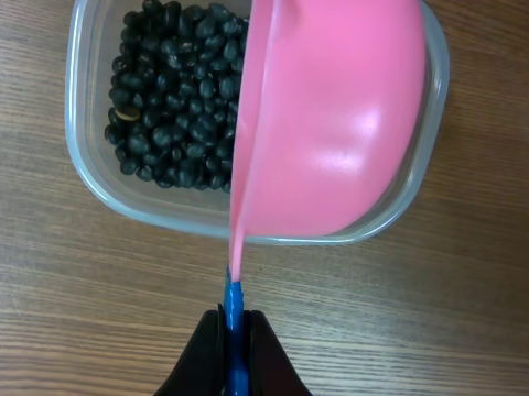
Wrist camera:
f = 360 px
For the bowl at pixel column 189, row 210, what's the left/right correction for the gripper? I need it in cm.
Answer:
From here, 2.2 cm to the left.
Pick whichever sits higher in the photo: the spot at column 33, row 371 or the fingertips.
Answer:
The fingertips are higher in the photo.
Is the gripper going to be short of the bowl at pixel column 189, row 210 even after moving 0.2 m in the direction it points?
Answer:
no
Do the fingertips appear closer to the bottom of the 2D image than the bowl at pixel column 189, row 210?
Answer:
Yes.
